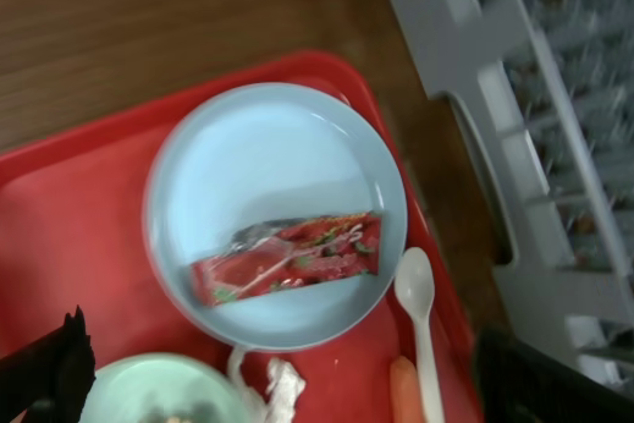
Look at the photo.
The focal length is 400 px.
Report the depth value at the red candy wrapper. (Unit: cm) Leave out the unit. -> 28.8
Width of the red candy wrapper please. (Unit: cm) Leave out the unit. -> 4.9
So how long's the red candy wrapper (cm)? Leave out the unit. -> 14.0
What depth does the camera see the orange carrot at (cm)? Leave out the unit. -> 29.1
